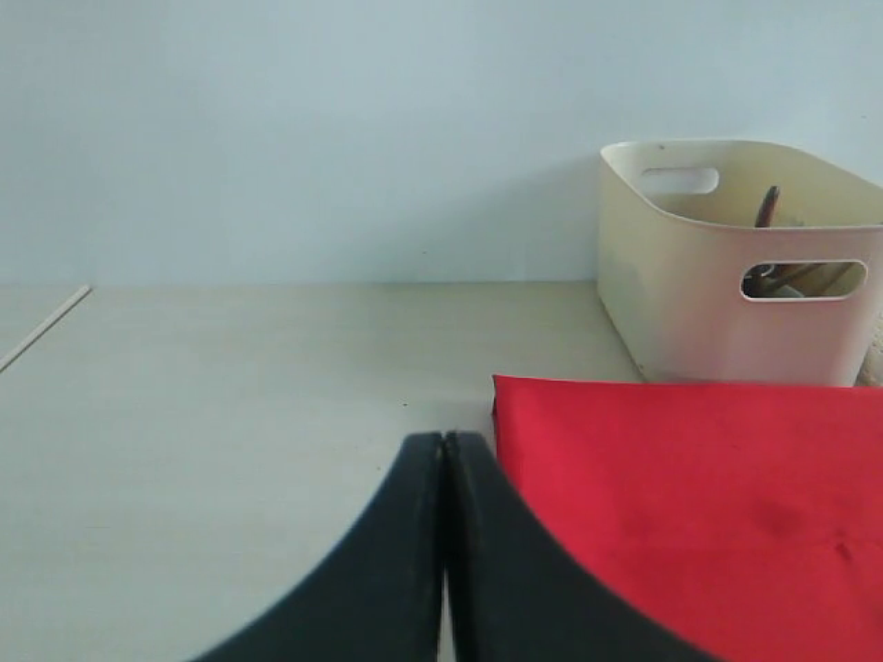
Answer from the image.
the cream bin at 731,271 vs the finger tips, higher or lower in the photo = higher
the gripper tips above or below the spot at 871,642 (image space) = above
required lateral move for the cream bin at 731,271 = right
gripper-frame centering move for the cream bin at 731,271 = 0.18 m right, then 0.06 m down
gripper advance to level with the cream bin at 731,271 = 0.31 m
